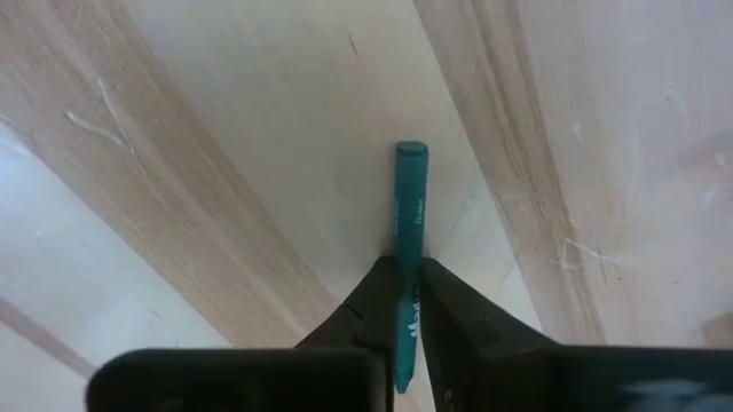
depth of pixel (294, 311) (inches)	4.3
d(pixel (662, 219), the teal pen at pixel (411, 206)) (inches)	3.2
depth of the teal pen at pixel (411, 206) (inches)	3.7
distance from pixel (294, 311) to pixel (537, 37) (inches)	3.7
